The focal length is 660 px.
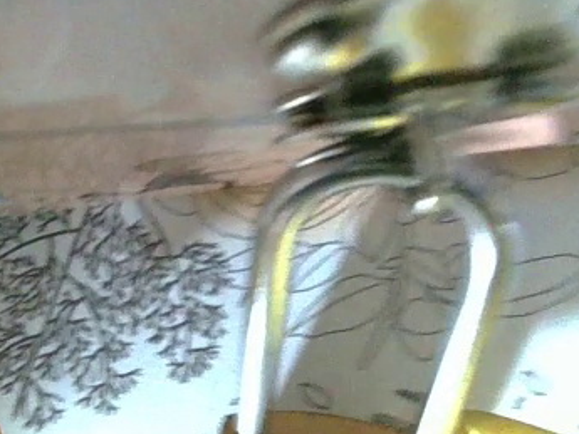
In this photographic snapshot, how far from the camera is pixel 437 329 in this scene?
0.110 meters

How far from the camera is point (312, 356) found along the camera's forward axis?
0.108 m

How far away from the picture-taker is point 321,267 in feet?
0.360

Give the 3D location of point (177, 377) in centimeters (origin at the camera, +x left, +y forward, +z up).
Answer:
(1.9, 10.7, -2.7)

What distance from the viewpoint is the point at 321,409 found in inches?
4.23

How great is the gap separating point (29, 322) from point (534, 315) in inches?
3.28

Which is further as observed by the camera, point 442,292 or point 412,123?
point 442,292

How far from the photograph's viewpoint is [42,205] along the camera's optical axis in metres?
0.102

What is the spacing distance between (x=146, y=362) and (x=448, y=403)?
0.047 m

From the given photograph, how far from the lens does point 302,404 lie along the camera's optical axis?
4.23 inches

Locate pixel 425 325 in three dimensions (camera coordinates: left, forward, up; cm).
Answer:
(-2.2, 11.0, -1.8)

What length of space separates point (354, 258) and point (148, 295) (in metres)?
0.035

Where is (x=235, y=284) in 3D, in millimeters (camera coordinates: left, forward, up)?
(9, 109, -11)

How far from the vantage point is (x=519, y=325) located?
0.361ft

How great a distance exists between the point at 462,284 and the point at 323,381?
2.8 centimetres

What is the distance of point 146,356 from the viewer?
0.351 ft

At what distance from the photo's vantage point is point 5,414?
105 mm

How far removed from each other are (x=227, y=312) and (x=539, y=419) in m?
0.052

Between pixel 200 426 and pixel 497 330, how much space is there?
50 mm
